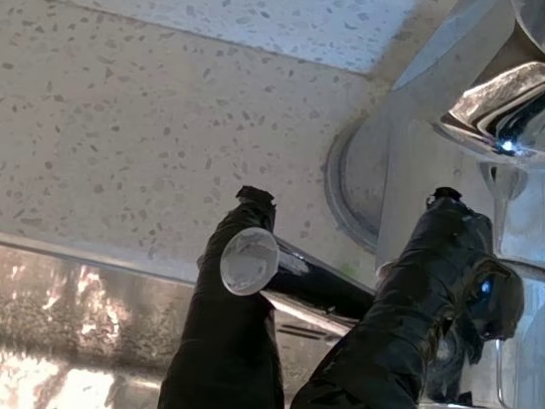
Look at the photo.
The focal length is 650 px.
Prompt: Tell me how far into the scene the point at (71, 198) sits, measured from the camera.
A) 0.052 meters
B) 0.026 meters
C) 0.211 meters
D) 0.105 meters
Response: C) 0.211 meters

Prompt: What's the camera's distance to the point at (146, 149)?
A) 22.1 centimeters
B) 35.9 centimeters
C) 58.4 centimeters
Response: A) 22.1 centimeters

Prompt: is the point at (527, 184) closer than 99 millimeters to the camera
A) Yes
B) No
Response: B) No

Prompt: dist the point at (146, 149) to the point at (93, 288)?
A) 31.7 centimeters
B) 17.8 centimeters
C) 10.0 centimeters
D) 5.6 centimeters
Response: D) 5.6 centimeters

